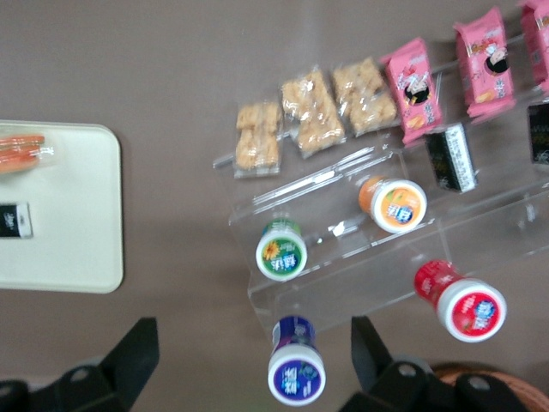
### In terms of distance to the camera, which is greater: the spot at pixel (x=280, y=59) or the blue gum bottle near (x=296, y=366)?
the spot at pixel (x=280, y=59)

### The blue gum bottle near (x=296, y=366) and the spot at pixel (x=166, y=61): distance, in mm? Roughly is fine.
452 millimetres

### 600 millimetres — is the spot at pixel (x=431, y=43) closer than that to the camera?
yep

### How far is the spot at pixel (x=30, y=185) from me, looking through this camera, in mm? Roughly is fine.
524 millimetres

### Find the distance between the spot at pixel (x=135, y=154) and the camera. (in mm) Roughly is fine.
516 millimetres

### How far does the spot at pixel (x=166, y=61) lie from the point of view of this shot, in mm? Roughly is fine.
495 millimetres

